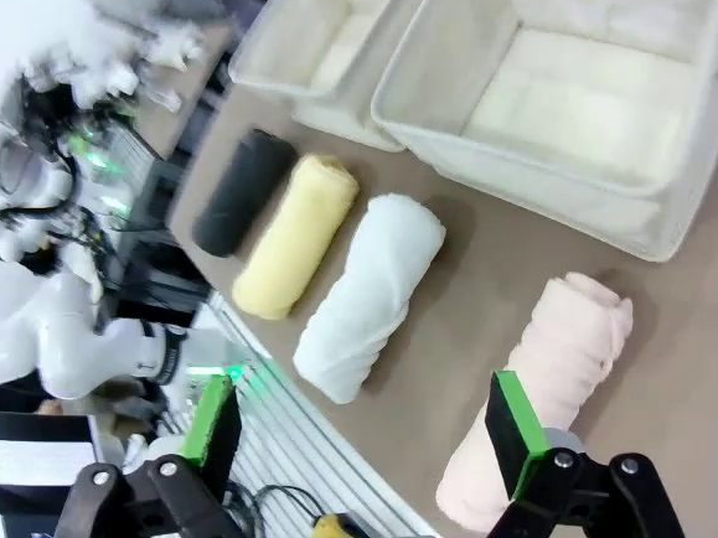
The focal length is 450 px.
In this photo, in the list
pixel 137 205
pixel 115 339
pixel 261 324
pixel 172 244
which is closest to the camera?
pixel 261 324

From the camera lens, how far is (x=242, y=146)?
25.13 inches

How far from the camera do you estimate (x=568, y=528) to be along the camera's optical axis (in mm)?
308

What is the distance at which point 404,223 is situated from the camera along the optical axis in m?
0.414

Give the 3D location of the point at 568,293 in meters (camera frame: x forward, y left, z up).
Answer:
(0.304, -0.151, -0.017)

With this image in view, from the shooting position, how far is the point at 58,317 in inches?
25.67

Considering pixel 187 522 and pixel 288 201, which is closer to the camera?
pixel 187 522

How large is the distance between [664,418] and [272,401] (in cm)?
66.5

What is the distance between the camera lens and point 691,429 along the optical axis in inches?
10.46

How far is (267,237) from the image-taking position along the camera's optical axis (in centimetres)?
55.1

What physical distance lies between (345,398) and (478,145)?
0.282 metres

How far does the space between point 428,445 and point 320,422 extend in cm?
33.6

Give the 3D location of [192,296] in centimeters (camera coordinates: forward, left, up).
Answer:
(209.4, 80.3, -13.4)

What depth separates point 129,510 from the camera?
0.086 meters

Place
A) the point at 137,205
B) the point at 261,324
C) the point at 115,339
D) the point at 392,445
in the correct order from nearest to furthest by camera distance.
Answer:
the point at 392,445, the point at 261,324, the point at 115,339, the point at 137,205

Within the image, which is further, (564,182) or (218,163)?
(218,163)

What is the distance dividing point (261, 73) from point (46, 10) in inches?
137.67

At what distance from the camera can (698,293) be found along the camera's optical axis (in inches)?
11.27

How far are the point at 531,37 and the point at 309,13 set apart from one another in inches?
14.09

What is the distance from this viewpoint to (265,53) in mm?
621

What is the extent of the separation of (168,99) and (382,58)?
1.602 meters

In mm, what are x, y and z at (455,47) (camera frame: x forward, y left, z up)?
(426, -99, 230)

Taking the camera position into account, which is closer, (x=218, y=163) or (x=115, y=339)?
(x=115, y=339)
